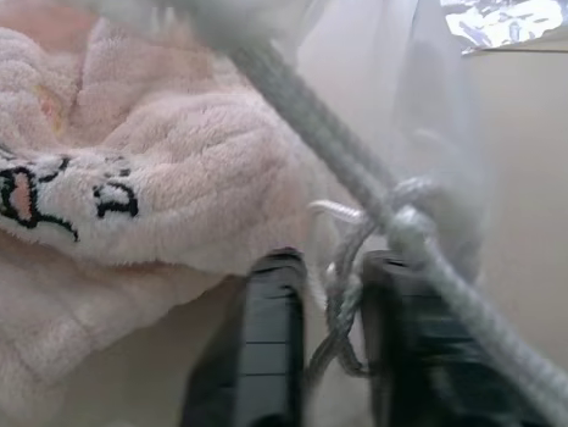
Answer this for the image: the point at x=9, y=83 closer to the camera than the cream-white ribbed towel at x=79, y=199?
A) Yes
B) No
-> B
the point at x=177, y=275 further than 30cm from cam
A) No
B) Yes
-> A
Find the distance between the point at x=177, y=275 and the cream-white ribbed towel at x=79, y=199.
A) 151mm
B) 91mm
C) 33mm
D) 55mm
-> C
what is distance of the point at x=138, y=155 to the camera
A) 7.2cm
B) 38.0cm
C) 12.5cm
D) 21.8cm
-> C
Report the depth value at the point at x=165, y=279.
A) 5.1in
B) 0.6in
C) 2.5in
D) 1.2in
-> A
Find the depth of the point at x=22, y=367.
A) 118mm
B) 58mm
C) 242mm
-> A
